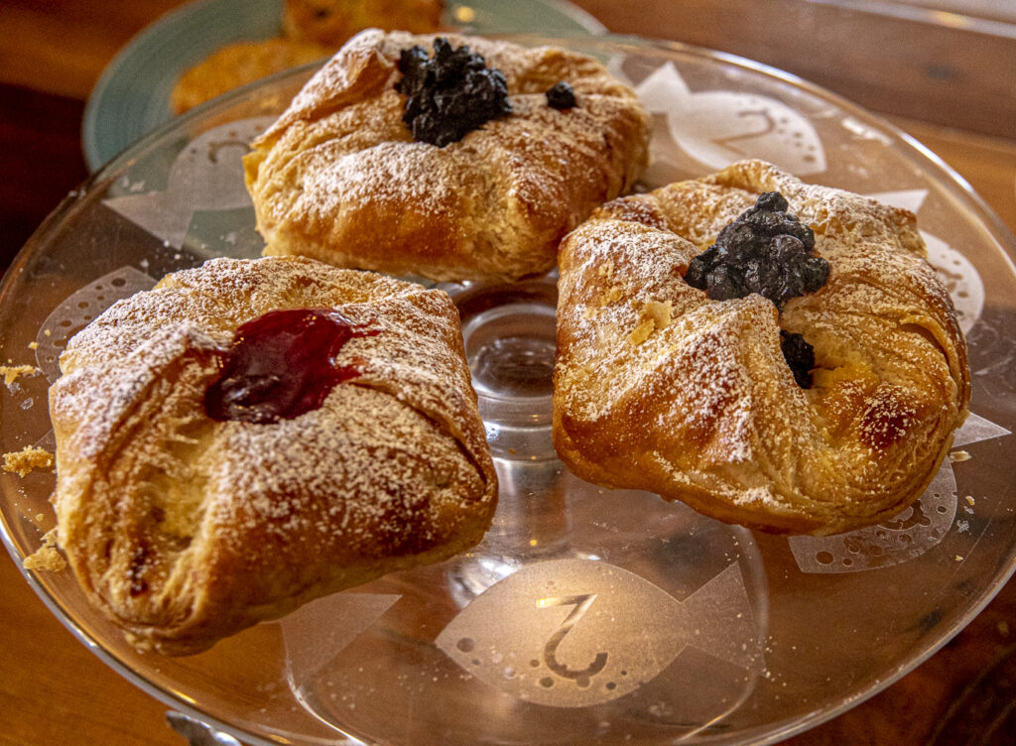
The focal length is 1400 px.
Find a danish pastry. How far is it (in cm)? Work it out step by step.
Location: (263, 446)
Edge pixels: (56, 510), (467, 379)
Span in pixels = √((467 − 56)² + (510 − 379)²) = 431 px
True span ≈ 9.9 cm
Depth = focal length × true span / span in pixels = 1400 × 9.9 / 431 = 32.2 cm
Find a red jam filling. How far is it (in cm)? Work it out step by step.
Location: (282, 365)
Edge pixels: (206, 410), (361, 324)
Span in pixels = √((361 − 206)² + (410 − 324)²) = 177 px
True span ≈ 4.2 cm
Depth = focal length × true span / span in pixels = 1400 × 4.2 / 177 = 33.2 cm
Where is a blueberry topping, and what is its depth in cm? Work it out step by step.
Location: (764, 267)
Edge pixels: (742, 214), (811, 385)
Span in pixels = √((811 − 742)² + (385 − 214)²) = 184 px
True span ≈ 4.7 cm
Depth = focal length × true span / span in pixels = 1400 × 4.7 / 184 = 35.8 cm
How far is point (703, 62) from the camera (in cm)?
48.5
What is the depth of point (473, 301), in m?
0.437
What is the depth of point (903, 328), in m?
0.352
